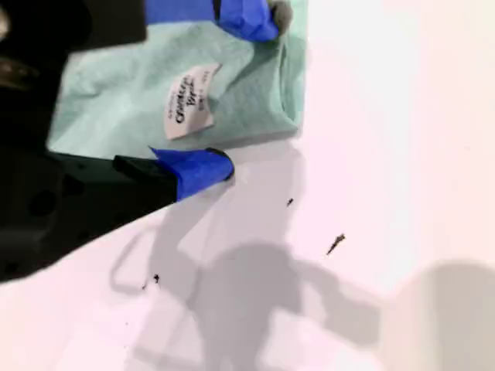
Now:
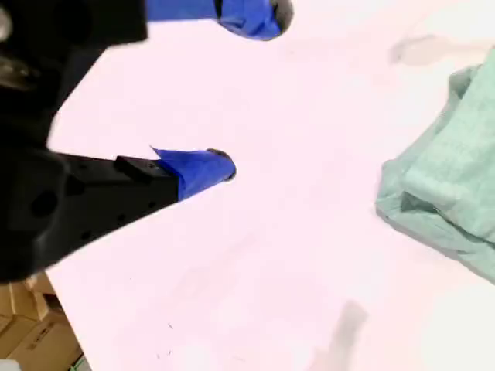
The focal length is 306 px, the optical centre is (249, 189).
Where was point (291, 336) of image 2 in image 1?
out of view
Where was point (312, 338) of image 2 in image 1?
out of view
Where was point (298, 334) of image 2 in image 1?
out of view
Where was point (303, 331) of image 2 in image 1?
out of view
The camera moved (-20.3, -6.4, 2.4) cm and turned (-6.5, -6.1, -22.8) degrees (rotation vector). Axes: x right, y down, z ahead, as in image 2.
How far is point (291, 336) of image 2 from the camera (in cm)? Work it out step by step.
In image 1: out of view, so can't triangulate
Depth ≈ 21.3 cm
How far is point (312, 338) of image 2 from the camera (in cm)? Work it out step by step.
In image 1: out of view, so can't triangulate
Depth ≈ 20.4 cm
